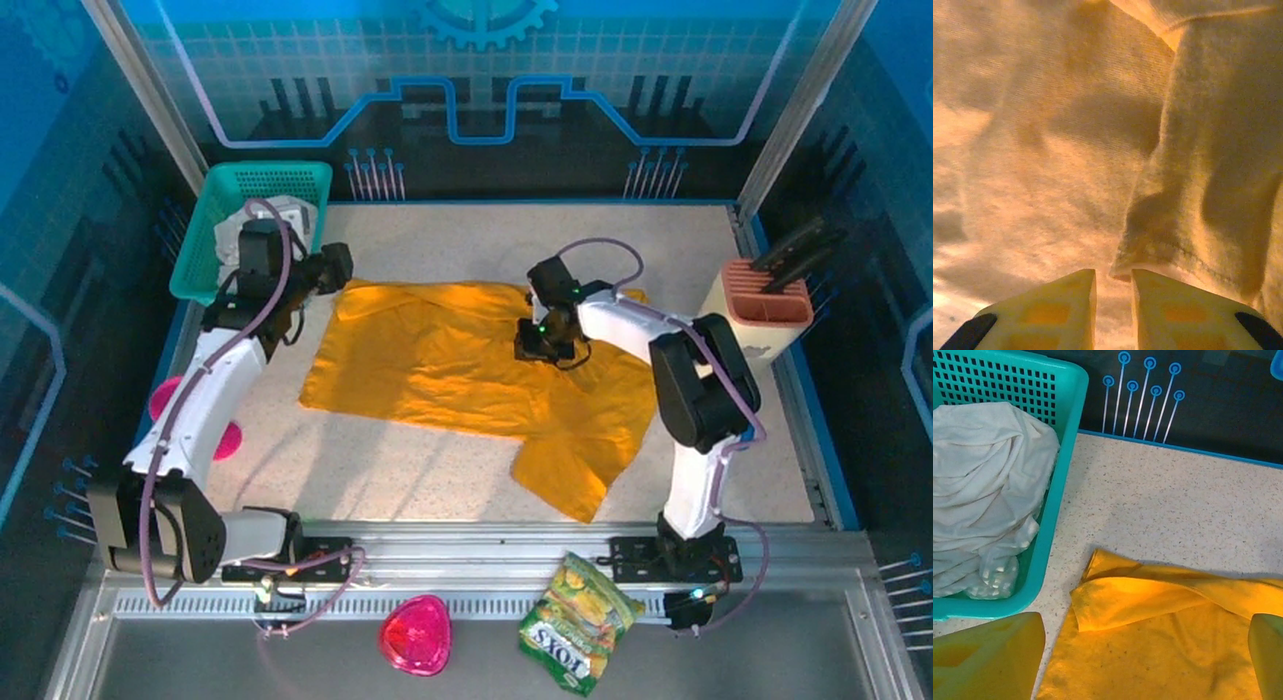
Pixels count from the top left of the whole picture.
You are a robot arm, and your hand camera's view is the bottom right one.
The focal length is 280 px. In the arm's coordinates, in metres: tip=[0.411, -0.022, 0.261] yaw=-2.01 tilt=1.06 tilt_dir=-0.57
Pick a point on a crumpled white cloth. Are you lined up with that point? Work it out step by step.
Crumpled white cloth: pixel (970, 488)
Going straight down, the gripper lands at: (1094, 681)
Offset right in the picture ≈ -0.175 m
Offset up in the picture ≈ 0.200 m
Picture right, in the arm's axes = (cos(yaw), sin(yaw)) = (cos(-2.01), sin(-2.01)) = (-0.425, -0.905)
Picture up, in the arm's axes = (-sin(yaw), cos(yaw)) = (0.905, -0.425)
Move = offset right × picture right + offset up × picture up = -0.175 × (-0.425, -0.905) + 0.200 × (0.905, -0.425) = (0.255, 0.073) m
Target = tip + move = (0.411, -0.022) + (0.255, 0.073) = (0.666, 0.051) m
Distance to move = √(0.255² + 0.073²) = 0.265 m
Lined up (within 0.02 m)? 0.265 ≥ 0.02, so no
